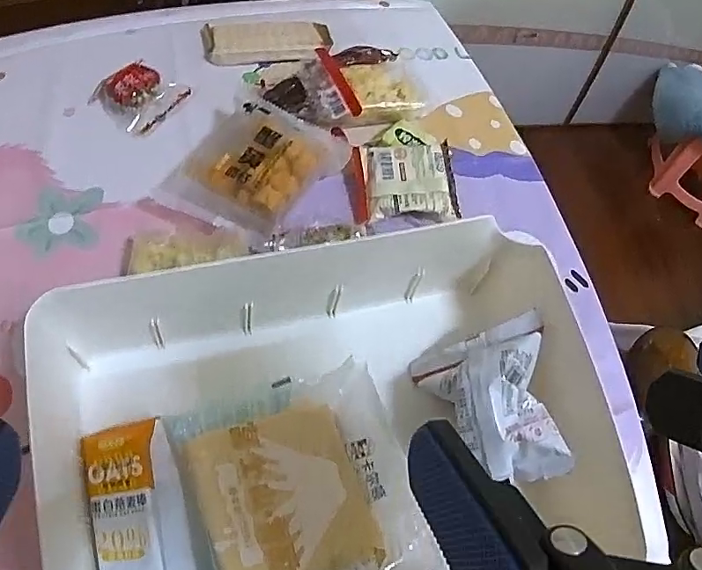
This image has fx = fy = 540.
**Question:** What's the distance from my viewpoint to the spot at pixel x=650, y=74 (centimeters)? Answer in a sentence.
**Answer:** The distance between the lens and the spot at pixel x=650, y=74 is 145.9 cm.

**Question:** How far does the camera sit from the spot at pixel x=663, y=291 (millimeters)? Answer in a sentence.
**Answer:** The spot at pixel x=663, y=291 appears at a camera distance of 1375 mm.

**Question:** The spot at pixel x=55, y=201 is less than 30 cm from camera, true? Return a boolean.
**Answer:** false

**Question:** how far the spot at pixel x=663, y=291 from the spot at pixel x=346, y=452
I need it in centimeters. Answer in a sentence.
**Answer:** The vector from the spot at pixel x=663, y=291 to the spot at pixel x=346, y=452 has a length of 140.8 cm.

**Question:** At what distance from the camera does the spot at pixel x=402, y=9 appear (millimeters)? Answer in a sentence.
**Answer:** From the viewpoint of this photo, the spot at pixel x=402, y=9 is 592 mm away.

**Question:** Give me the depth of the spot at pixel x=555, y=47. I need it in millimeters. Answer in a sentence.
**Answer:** Seen from the camera, the spot at pixel x=555, y=47 lies at a depth of 1261 mm.

